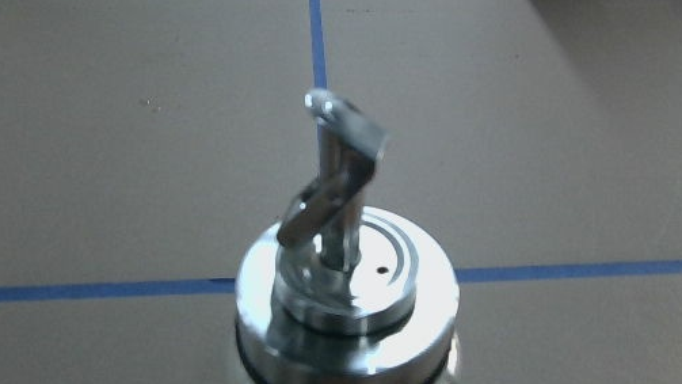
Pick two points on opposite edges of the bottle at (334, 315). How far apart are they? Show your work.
True size ≈ 4.8 cm
Edge pixels: (237, 315), (454, 315)
Size in pixels = 454 − 237 = 217 px
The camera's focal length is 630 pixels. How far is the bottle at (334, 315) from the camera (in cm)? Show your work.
Distance from the camera = focal length × true size ÷ size in pixels = 630 × 4.8 ÷ 217 = 13.9 cm
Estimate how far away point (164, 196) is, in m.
0.395
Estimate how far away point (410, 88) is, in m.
0.503
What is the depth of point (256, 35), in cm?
54.5
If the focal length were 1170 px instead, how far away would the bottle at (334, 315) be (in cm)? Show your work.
Distance from the camera = focal length × true size ÷ size in pixels = 1170 × 4.8 ÷ 217 = 25.9 cm
